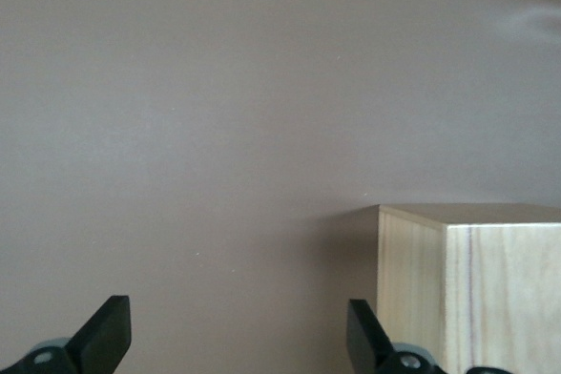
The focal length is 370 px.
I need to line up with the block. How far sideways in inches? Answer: That's 10.0 in right.
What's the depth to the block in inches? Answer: Close to 16.8 in.
